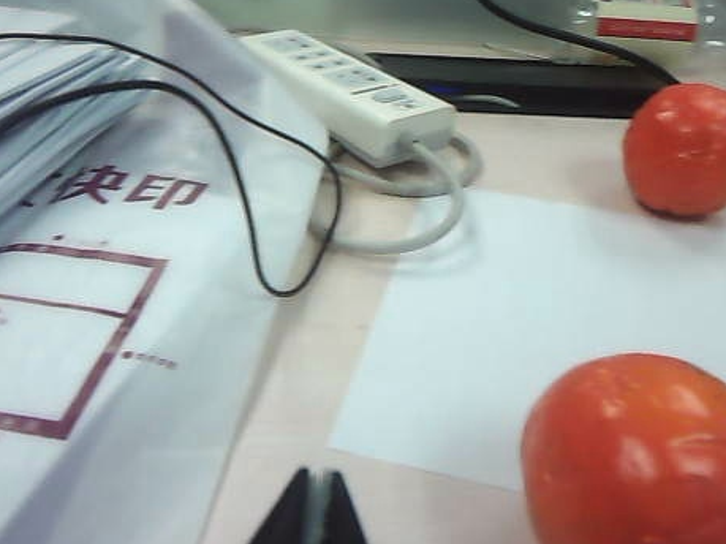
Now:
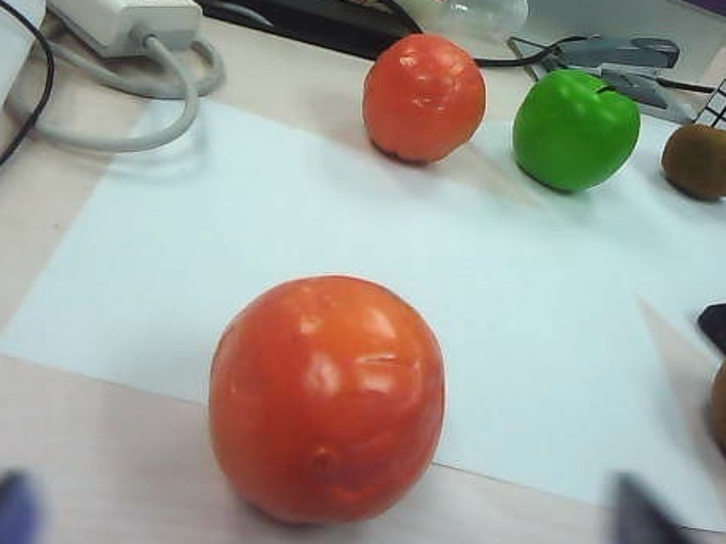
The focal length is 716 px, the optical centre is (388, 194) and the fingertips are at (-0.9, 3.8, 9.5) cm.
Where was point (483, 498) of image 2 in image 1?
out of view
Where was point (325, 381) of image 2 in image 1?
[640, 467]
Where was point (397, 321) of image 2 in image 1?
[708, 398]
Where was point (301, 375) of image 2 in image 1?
[613, 462]
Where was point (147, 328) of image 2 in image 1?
[453, 416]
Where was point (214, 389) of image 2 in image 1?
[527, 478]
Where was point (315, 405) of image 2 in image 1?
[634, 493]
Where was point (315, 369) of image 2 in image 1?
[627, 455]
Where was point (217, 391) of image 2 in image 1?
[531, 480]
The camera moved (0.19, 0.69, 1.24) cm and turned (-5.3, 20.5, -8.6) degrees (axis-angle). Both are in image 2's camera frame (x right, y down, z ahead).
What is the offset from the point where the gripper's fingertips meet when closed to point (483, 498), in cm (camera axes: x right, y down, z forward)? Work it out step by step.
In image 1: out of view, so can't triangulate
Estimated depth ≈ 27.1 cm
Right of the camera = (x - centre x) × depth / focal length = (483 - 388) × 27.1 / 716 = 3.6 cm
Down from the camera = (y - centre y) × depth / focal length = (498 - 194) × 27.1 / 716 = 11.5 cm
From the fingertips = (right, down, depth) - fingertips = (3.6, 11.5, 27.1) - (-0.9, 3.8, 9.5) = (4.5, 7.7, 17.6) cm
Would closing now pinch that exact spot? no
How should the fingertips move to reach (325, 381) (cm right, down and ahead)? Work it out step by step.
In image 1: (640, 467)
Lens distortion: small, but there's too little parallax to triangulate reliably
Estimated depth ≈ 19.9 cm
Right of the camera = (x - centre x) × depth / focal length = (325 - 388) × 19.9 / 716 = -1.8 cm
Down from the camera = (y - centre y) × depth / focal length = (381 - 194) × 19.9 / 716 = 5.2 cm
From the fingertips = (right, down, depth) - fingertips = (-1.8, 5.2, 19.9) - (-0.9, 3.8, 9.5) = (-0.9, 1.4, 10.4) cm
Would closing now pinch that exact spot? no
